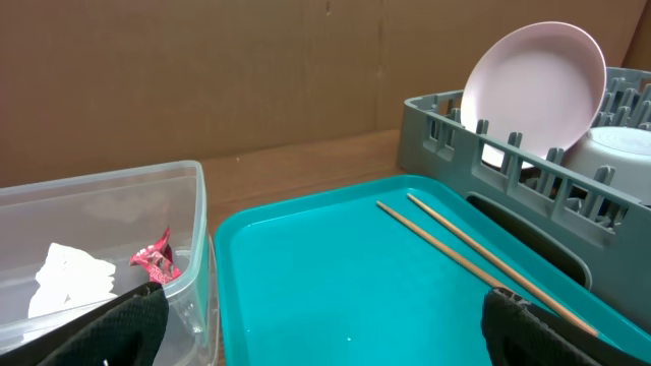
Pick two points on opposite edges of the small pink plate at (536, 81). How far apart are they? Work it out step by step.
Real size ~ 16.4 cm
Opposite edges: (479, 61), (598, 107)
Size in the image = sqrt((598 - 479)**2 + (107 - 61)**2) = 128 px
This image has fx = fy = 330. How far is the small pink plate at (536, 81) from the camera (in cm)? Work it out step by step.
Distance = focal length * real size / size in the image = 330 * 16.4 / 128 = 42.3 cm
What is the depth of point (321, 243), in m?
0.37
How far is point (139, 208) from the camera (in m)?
0.34
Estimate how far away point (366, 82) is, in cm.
61.5
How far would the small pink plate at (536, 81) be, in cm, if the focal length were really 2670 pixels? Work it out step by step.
Distance = focal length * real size / size in the image = 2670 * 16.4 / 128 = 342.1 cm
